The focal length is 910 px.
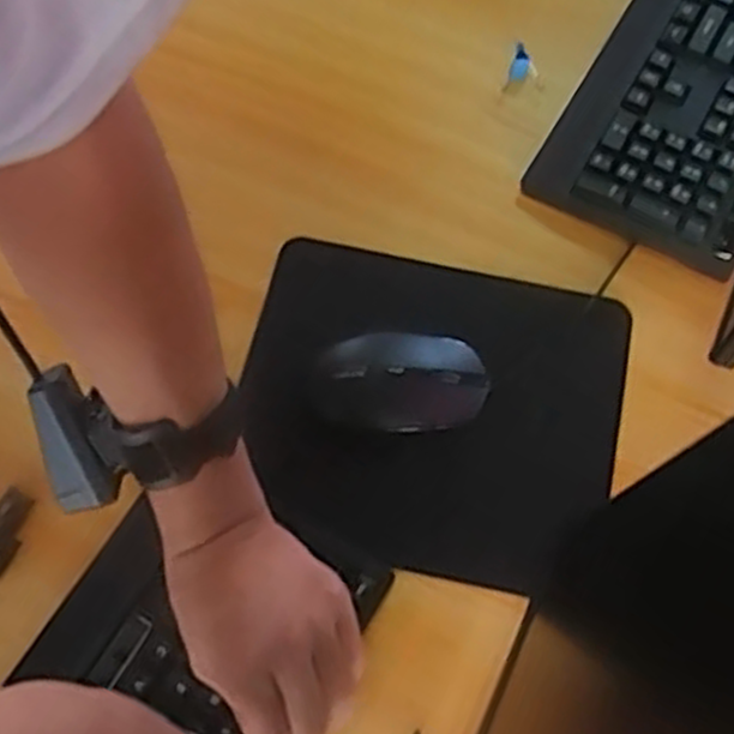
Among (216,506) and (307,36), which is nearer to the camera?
(216,506)

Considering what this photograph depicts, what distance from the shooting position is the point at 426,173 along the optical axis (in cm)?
63.0

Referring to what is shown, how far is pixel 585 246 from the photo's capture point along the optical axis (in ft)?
1.980

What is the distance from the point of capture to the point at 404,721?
0.515m

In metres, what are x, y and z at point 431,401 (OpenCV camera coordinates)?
(0.039, 0.020, 0.551)

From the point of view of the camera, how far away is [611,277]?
1.963 feet

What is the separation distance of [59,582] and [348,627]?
7.09 inches

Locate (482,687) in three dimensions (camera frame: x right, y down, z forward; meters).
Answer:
(0.066, 0.179, 0.522)

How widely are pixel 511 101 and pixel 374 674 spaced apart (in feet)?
1.292

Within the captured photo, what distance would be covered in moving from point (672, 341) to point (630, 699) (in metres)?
0.221

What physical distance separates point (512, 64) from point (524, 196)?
0.100 metres

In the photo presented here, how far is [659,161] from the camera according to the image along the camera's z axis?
1.909 feet

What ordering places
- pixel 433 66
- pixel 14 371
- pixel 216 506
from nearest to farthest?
1. pixel 216 506
2. pixel 14 371
3. pixel 433 66

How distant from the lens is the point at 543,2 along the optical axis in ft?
2.183

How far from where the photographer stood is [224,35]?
671 millimetres

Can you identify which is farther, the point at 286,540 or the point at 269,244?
the point at 269,244

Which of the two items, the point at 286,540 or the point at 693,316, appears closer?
the point at 286,540

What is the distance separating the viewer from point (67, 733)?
0.306 metres

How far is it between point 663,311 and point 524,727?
0.887 feet

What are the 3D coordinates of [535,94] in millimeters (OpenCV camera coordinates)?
(121, -197, 632)

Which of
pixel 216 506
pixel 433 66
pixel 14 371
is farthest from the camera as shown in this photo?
pixel 433 66

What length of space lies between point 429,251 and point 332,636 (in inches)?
10.16

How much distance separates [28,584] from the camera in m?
0.545
